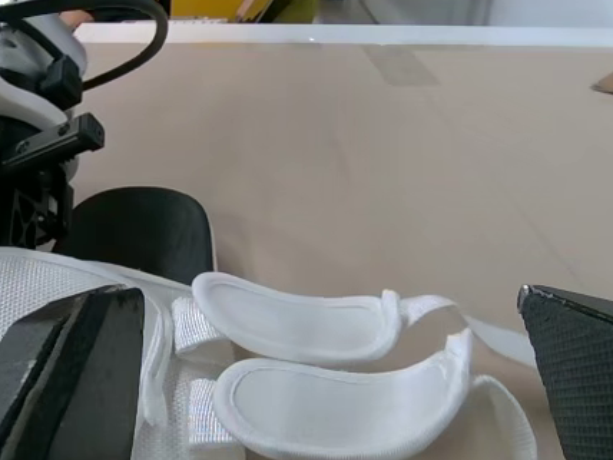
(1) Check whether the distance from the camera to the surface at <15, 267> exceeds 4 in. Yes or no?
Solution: yes
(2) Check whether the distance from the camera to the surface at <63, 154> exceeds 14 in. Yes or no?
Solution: no
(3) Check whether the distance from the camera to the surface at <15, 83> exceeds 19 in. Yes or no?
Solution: no
